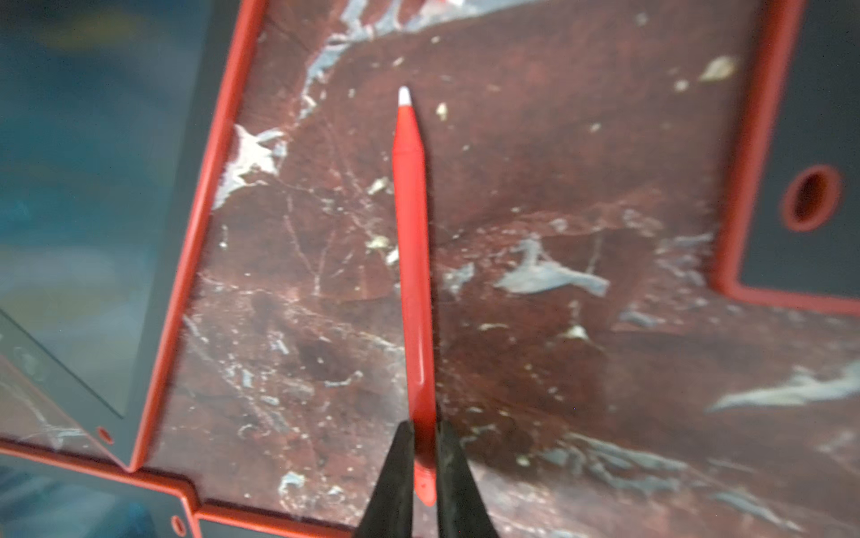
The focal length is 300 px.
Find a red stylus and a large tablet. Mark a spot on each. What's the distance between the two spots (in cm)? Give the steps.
Red stylus: pixel (407, 154), depth ≈ 7.7 cm
Large tablet: pixel (123, 75), depth ≈ 9.7 cm
Offset across the image ≈ 9.8 cm
Depth offset = 9.7 − 7.7 = 2.0 cm
Total distance = √(offset across the image² + depth offset²) = √(9.8² + 2.0²) = 10.0 cm
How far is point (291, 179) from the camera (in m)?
0.092
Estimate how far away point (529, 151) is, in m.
0.073
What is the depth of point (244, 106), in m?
0.092
